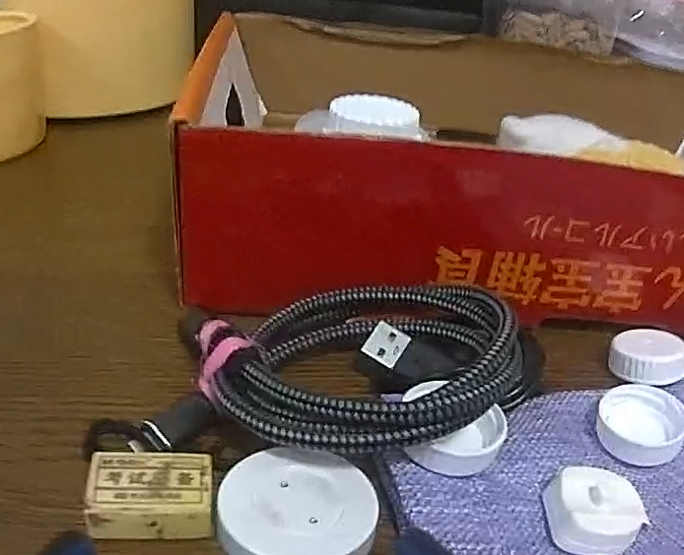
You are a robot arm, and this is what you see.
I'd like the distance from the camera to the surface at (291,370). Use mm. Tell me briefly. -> In camera coordinates, the surface at (291,370) has a depth of 237 millimetres.
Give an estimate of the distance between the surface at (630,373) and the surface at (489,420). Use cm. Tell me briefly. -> Measured in 3D, the distance from the surface at (630,373) to the surface at (489,420) is 7.5 centimetres.
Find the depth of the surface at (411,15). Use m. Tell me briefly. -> The estimated depth of the surface at (411,15) from the camera is 0.578 metres.
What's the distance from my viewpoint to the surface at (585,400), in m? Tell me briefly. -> Relative to the camera, the surface at (585,400) sits at a depth of 0.231 metres.
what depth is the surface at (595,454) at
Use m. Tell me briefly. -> The z-distance from the camera to the surface at (595,454) is 0.209 metres.
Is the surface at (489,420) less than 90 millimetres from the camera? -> no
